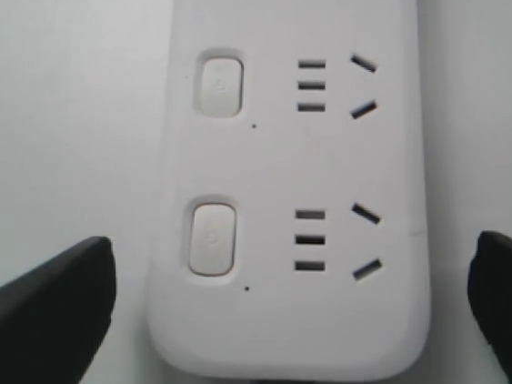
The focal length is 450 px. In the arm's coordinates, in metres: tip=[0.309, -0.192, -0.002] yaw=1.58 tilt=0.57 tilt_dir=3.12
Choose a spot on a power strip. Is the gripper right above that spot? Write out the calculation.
Power strip: pixel (289, 271)
Going straight down, the gripper lands at: (295, 283)
Offset right in the image ~ -0.002 m
Offset up in the image ~ 0.003 m
Image right, in the arm's axes = (cos(yaw), sin(yaw)) = (cos(1.58), sin(1.58)) = (-0.009, 1.000)
Image up, in the arm's axes = (-sin(yaw), cos(yaw)) = (-1.000, -0.009)
Move = offset right * image right + offset up * image up = -0.002 * (-0.009, 1.000) + 0.003 * (-1.000, -0.009) = (-0.003, -0.002) m
New position = tip + move = (0.309, -0.192) + (-0.003, -0.002) = (0.306, -0.194) m
Length of the move = sqrt((-0.003)**2 + (-0.002)**2) = 0.004 m
Lined up (within 0.02 m)? 0.004 < 0.02, so yes
